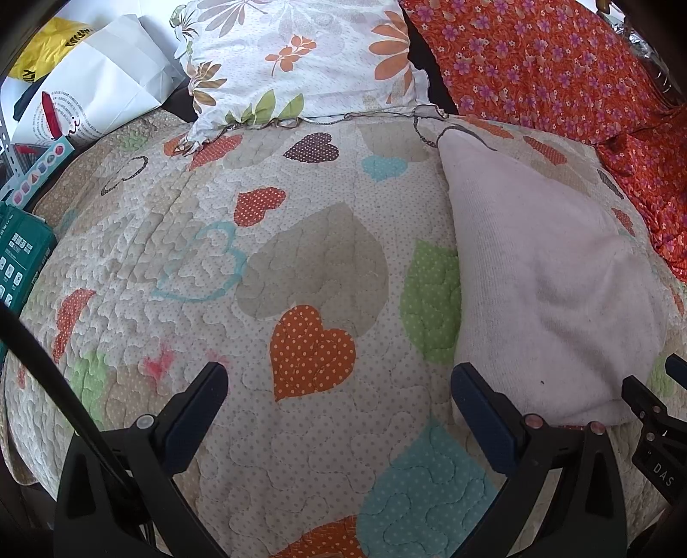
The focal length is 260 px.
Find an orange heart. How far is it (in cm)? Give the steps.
Pixel: (311, 350)
Endpoints: (270, 355), (354, 346)
Size in pixels = sqrt((354 - 270)**2 + (355 - 346)**2) = 84 px
True size ~ 5.3 cm
Depth = focal length * true size / size in pixels = 260 * 5.3 / 84 = 16.4 cm
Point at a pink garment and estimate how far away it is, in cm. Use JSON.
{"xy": [550, 283], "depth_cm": 12.2}
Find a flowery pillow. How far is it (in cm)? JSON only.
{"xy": [301, 65], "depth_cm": 28.8}
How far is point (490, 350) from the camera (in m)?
0.109
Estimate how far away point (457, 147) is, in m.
0.217
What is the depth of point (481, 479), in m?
0.101
